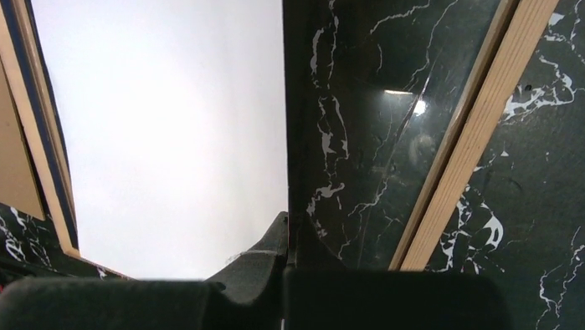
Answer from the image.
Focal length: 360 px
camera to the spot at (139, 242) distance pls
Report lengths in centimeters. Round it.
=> 36
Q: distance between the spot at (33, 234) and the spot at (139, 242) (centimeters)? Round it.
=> 16
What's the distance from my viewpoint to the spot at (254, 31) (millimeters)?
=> 221
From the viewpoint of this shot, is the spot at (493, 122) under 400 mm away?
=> yes
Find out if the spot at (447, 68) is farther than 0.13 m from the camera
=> yes
